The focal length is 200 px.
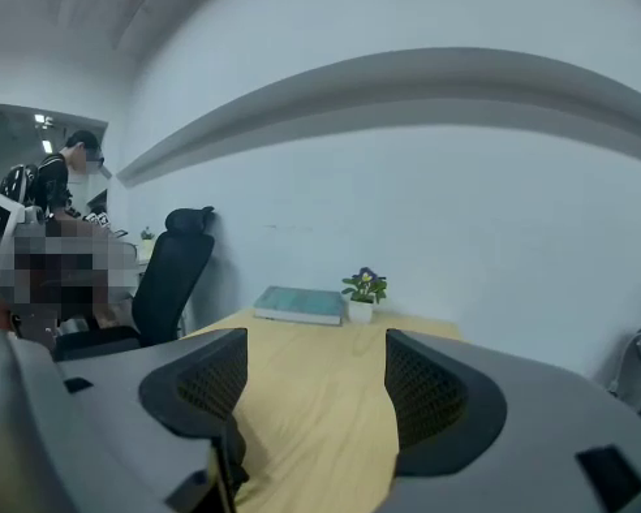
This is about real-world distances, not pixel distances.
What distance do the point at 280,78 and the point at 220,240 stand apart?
775mm

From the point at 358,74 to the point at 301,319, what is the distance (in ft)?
2.481

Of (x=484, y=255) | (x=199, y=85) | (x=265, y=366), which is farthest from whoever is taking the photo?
(x=199, y=85)

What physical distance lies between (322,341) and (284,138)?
734 mm

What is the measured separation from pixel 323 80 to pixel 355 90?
12.1 cm

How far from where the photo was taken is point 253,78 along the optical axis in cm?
53.5

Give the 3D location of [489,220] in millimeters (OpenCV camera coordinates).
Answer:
(490, -91, 466)

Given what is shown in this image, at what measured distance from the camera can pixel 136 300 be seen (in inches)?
32.45

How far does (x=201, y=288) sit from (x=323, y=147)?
1.029 meters

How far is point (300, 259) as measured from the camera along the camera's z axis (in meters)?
0.744

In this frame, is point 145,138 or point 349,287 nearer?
point 349,287

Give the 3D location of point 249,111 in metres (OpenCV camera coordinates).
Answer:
(-0.306, -0.623, 0.682)

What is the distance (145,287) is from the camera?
824 millimetres

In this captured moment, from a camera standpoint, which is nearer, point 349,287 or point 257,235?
point 349,287

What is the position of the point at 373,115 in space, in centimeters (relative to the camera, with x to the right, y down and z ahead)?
(18.1, -46.6, 54.6)

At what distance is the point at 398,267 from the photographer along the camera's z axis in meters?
0.601

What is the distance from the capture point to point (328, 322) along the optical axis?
527 mm

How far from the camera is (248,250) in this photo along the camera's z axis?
85.5 centimetres

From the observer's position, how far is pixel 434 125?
0.477m

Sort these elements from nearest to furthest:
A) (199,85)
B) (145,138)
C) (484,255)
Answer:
(484,255)
(199,85)
(145,138)

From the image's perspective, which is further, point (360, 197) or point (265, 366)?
point (360, 197)

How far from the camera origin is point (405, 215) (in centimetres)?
56.5

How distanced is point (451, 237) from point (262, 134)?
0.830m
